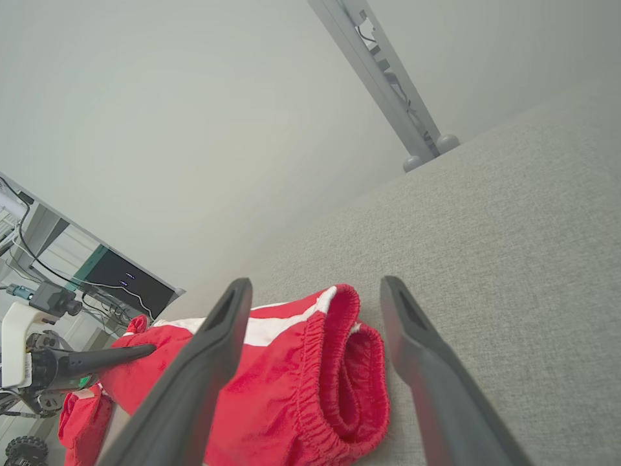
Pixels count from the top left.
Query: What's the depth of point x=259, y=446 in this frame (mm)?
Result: Approximately 186 mm.
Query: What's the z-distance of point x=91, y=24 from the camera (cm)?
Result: Approximately 60.2 cm.
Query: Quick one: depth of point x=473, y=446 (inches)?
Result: Approximately 2.1 in.
